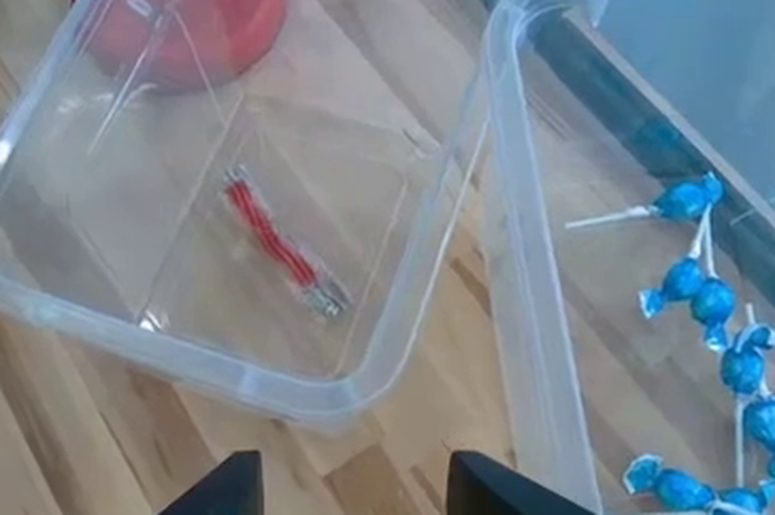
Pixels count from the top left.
Query: How far ahead along the tool axis is the red stick at (286, 245) from the TCP? Answer in cm. A rough figure will do. Answer in JSON.
Result: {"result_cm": 33}
Query: Does the red stick at (286, 245) sit on the left-hand side of the gripper in this picture? Answer in JSON.
Result: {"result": true}
